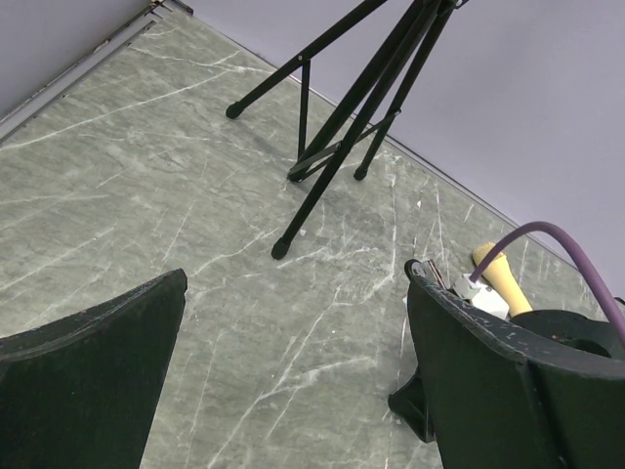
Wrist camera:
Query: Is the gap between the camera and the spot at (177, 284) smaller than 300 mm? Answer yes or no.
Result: Yes
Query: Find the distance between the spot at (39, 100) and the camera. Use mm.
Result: 423 mm
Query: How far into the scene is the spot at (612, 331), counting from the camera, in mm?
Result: 258 mm
